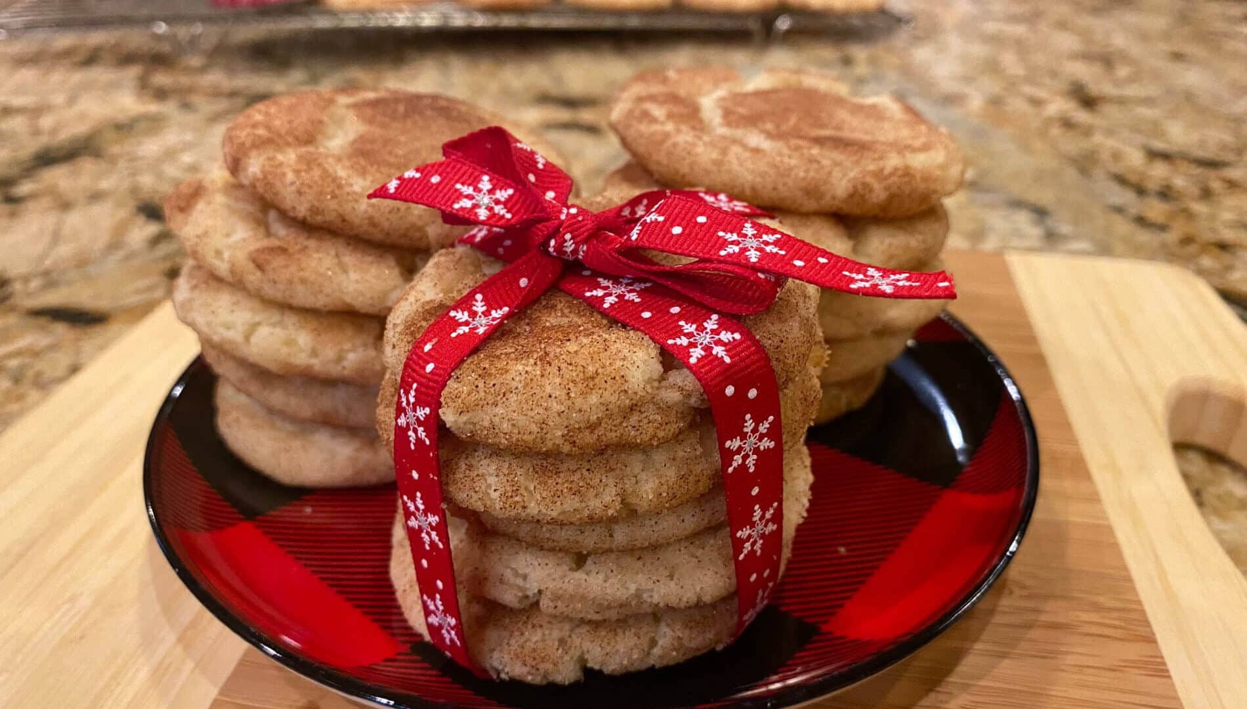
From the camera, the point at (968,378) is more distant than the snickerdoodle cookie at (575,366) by 11 cm.
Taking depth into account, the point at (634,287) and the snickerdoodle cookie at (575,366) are 2 cm apart.
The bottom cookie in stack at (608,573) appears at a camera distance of 22 cm.
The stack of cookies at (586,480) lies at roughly 21 cm from the camera.
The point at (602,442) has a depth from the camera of 21 cm.
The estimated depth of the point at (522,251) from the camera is 23 cm.
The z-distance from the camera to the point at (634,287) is 22 cm.
